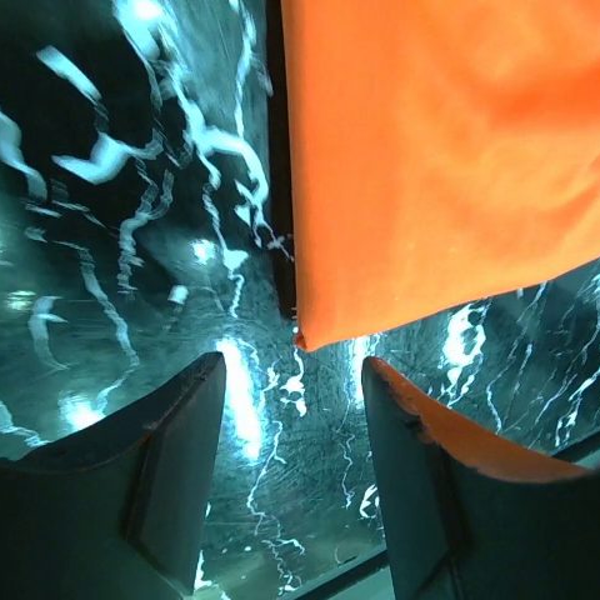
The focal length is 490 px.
**State the lateral offset of the bright orange cloth t-shirt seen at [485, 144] with respect to the gripper tips. Answer in a sentence.**
Measured left/right from the fingertips, the bright orange cloth t-shirt sits 5.8 centimeters right.

**fingertips to the bright orange cloth t-shirt, forward component along the approach axis only? Answer in a sentence.**
The forward distance from the fingertips along the gripper's pointing direction to the bright orange cloth t-shirt is 5.1 centimeters.

